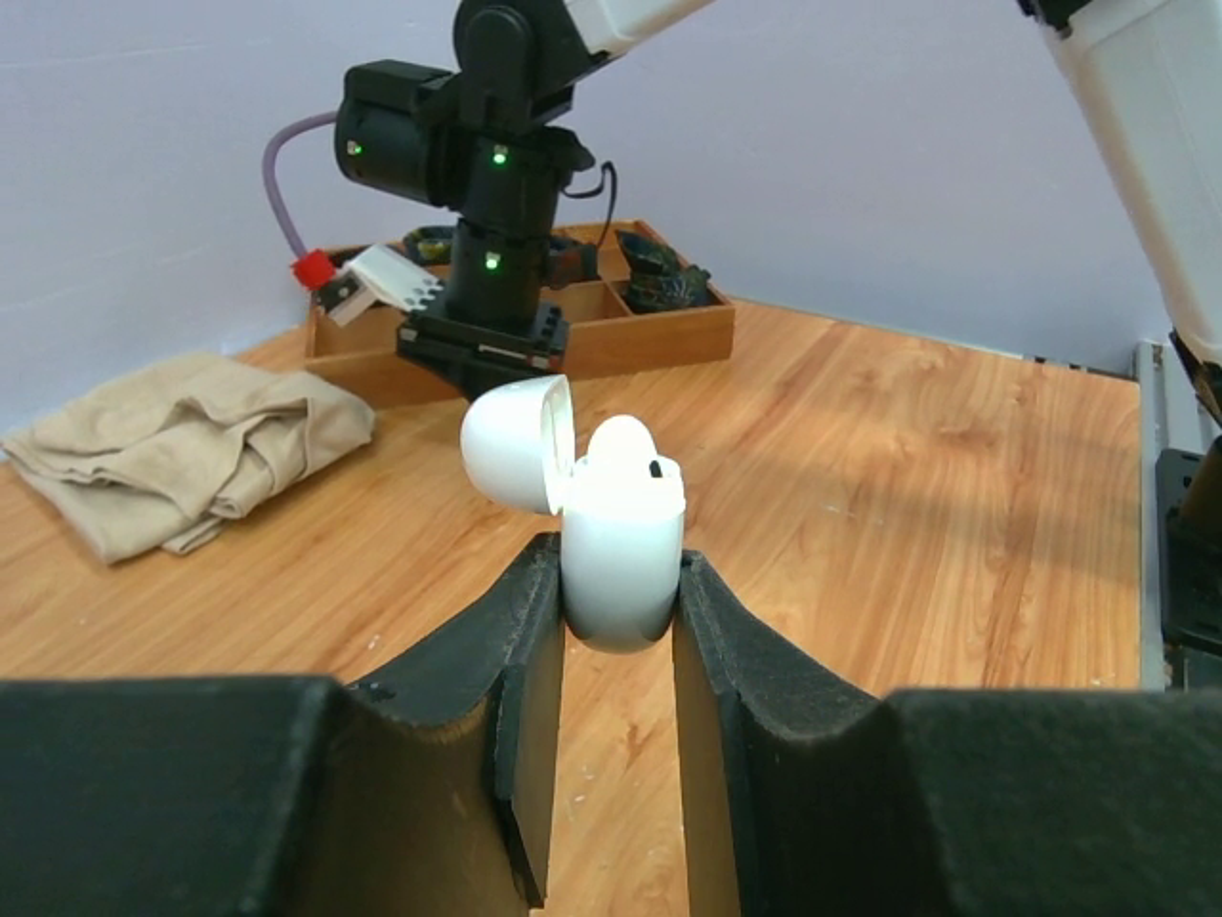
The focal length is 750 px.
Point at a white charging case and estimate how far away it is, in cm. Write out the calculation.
Position in the image: (621, 514)
Edge pixels: (513, 383), (671, 616)
Apparent size = sqrt((671 - 513)^2 + (616 - 383)^2) = 282 px
Actual size ≈ 4.7 cm
Distance from the camera = focal length * actual size / apparent size = 750 * 4.7 / 282 = 12.5 cm
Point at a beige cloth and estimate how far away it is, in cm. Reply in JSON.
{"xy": [172, 449], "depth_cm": 46.5}
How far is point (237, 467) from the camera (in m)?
0.457
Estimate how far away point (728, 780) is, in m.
0.063
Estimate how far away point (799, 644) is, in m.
0.390
